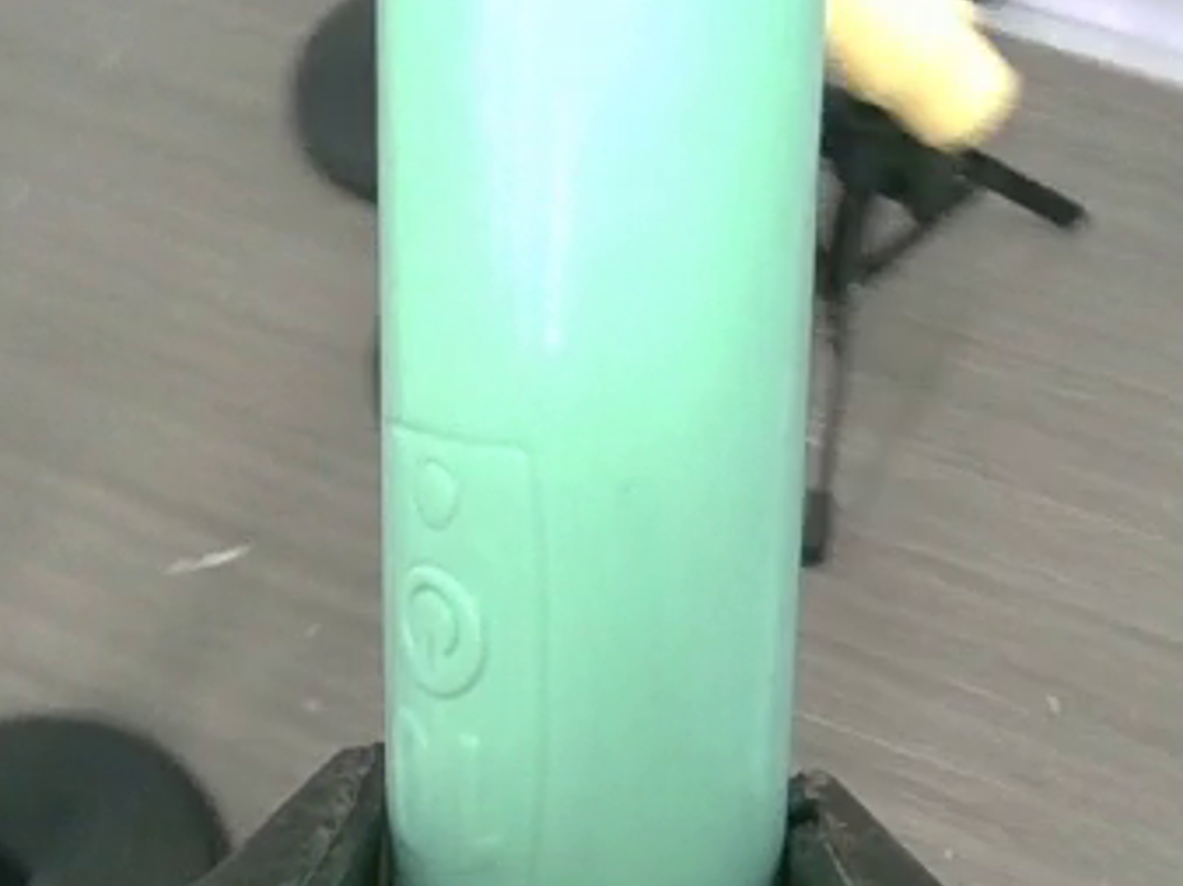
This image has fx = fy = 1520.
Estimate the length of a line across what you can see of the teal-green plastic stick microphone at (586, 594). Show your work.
Real size ≈ 3.1 cm
Edge pixels: (385, 592), (797, 597)
Size in the image = sqrt((797 - 385)^2 + (597 - 592)^2) = 412 px
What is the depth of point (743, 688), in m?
0.112
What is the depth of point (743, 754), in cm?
11.3
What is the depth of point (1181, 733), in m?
0.433
